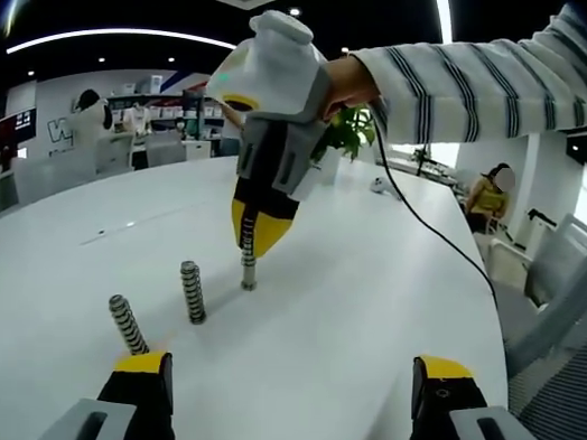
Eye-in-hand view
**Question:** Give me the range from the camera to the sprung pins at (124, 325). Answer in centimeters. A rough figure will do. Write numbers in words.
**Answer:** Twelve centimetres

